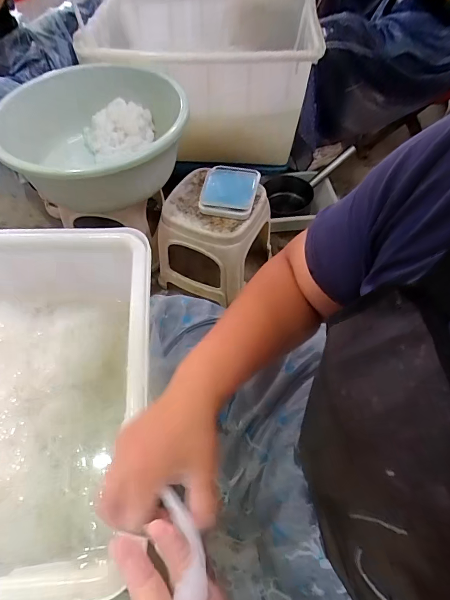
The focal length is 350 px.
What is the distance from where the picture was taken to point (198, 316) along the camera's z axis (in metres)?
0.55

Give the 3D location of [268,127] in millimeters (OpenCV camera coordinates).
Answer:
(148, -589, 1257)

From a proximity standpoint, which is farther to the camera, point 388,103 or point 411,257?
point 388,103

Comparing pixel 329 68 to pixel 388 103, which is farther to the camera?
pixel 388 103

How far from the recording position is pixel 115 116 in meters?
1.04

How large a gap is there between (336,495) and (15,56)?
4.297 feet

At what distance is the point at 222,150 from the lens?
128.8 cm

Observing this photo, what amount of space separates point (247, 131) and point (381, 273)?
1.13m

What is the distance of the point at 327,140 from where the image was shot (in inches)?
55.63

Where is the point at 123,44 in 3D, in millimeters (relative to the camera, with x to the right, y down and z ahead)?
(-411, -1020, 1457)

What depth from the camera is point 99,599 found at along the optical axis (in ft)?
1.05

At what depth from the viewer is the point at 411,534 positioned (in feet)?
0.65

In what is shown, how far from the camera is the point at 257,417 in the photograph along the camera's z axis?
48.5cm

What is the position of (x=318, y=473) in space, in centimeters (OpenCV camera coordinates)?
(7.6, 14.2, 28.6)

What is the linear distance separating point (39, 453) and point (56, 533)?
119 millimetres

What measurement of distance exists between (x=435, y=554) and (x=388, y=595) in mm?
61

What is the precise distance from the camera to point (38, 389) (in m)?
0.58

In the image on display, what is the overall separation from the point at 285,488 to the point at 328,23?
1394mm

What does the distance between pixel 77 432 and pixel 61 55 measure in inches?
47.65

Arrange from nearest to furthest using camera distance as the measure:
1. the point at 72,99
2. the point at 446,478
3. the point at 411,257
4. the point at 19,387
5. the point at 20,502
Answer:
1. the point at 446,478
2. the point at 411,257
3. the point at 20,502
4. the point at 19,387
5. the point at 72,99

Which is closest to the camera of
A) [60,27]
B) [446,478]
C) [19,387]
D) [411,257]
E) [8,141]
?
[446,478]

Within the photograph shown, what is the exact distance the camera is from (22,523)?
47.2cm
